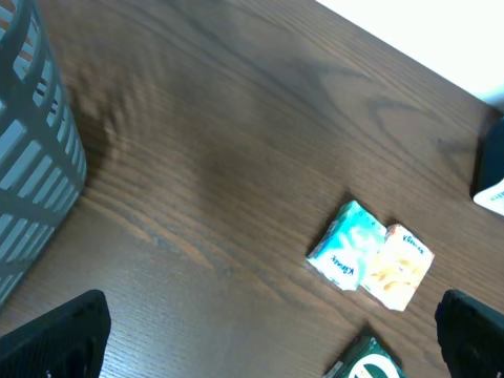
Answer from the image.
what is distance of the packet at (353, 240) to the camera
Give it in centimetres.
approx. 33.3 cm
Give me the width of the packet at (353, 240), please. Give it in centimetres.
approx. 5.0 cm
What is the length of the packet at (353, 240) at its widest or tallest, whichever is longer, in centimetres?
approx. 7.7 cm
